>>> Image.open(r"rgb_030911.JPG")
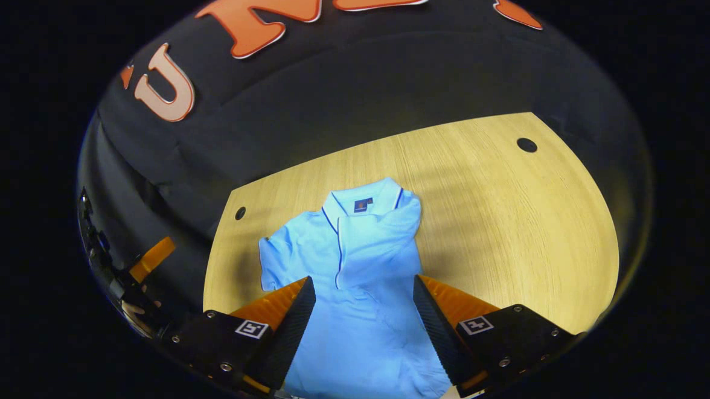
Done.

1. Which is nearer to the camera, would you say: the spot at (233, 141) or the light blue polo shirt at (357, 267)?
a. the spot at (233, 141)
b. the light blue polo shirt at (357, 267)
b
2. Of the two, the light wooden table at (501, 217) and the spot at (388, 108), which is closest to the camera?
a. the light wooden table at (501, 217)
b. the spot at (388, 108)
a
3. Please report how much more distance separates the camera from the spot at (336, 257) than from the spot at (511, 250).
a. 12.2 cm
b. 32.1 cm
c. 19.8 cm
a
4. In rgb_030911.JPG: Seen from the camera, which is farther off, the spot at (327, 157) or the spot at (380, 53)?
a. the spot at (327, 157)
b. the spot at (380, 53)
a
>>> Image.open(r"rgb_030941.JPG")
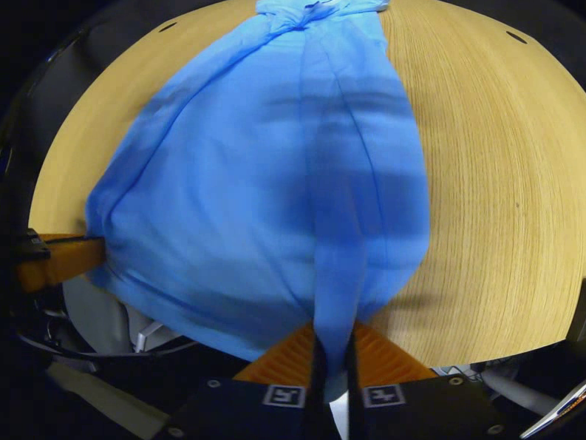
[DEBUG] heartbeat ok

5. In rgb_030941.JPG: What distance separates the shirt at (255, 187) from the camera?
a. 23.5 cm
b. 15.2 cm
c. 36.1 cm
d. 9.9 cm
b
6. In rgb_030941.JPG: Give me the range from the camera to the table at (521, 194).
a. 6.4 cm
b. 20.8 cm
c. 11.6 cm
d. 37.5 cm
c
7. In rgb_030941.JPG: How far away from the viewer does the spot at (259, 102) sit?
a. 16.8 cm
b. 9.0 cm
a
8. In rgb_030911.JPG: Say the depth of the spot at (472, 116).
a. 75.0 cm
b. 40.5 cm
b
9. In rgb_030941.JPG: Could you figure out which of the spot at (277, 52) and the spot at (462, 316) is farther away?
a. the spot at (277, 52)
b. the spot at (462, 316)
a
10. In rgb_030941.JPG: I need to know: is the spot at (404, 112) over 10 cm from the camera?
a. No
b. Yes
b
